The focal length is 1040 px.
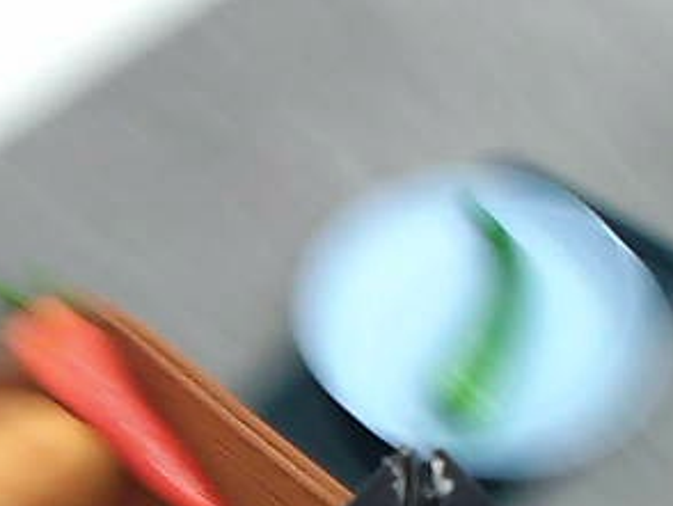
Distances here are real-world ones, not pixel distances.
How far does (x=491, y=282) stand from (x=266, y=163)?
208 mm

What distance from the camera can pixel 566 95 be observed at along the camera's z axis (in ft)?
2.51

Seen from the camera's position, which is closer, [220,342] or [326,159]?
[220,342]

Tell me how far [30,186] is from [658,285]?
1.498ft

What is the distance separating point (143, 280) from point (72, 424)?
170 millimetres

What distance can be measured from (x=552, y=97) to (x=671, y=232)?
0.16m

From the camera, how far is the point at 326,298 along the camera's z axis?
667mm

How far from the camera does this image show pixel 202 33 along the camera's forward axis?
883 millimetres

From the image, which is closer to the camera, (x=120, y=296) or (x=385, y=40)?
(x=120, y=296)

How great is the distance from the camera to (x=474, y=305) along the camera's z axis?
2.082ft

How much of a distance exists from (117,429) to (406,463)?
45.5 centimetres

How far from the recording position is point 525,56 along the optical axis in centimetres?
79.9

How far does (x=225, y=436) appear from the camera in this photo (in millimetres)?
545

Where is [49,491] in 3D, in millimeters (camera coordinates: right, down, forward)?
(-144, 120, 537)

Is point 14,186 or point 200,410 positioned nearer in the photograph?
point 200,410

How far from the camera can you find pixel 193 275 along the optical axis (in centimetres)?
70.2

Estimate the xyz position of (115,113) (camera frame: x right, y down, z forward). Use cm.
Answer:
(-17.1, -10.9, 83.1)

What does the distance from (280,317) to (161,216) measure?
5.40 inches

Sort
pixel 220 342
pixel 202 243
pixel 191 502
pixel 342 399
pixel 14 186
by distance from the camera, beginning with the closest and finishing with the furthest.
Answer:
pixel 191 502, pixel 342 399, pixel 220 342, pixel 202 243, pixel 14 186

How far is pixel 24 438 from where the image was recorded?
54.4 centimetres

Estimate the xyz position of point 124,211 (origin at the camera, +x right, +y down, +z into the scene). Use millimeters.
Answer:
(-150, -29, 755)

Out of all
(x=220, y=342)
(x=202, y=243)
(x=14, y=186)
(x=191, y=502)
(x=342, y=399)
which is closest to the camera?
(x=191, y=502)

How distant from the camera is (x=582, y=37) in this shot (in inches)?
31.63
